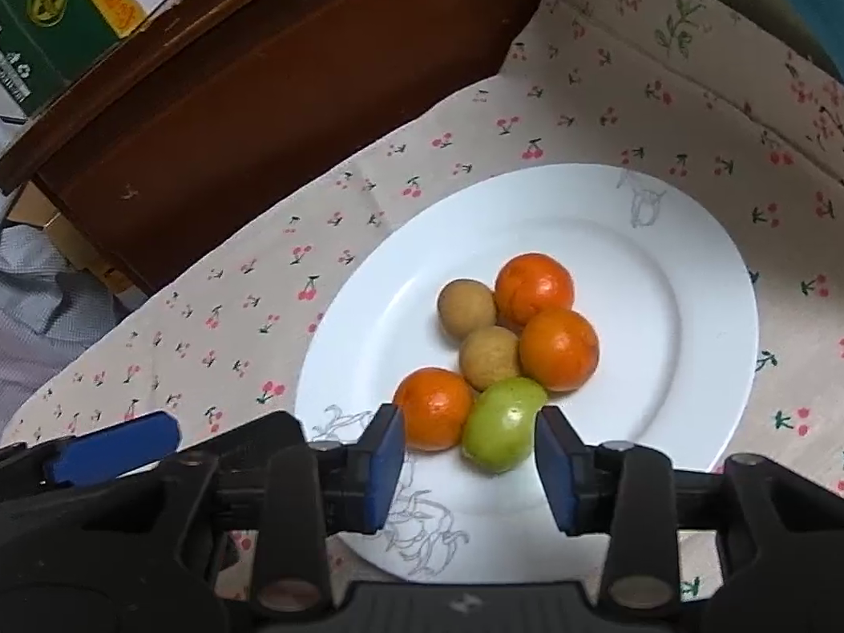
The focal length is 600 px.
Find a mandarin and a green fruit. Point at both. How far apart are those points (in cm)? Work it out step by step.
Mandarin: pixel (559, 349), depth ≈ 21.1 cm
Green fruit: pixel (496, 432), depth ≈ 20.4 cm
Offset in the image plane ≈ 3.6 cm
Depth offset = 21.1 − 20.4 = 0.7 cm
Straight-line distance = √(offset in the image plane² + depth offset²) = √(3.6² + 0.7²) = 3.7 cm
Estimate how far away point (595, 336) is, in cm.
21.8
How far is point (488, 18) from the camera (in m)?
0.38
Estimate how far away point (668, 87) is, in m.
0.27
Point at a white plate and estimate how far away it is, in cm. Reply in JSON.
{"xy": [661, 277], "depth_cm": 23.7}
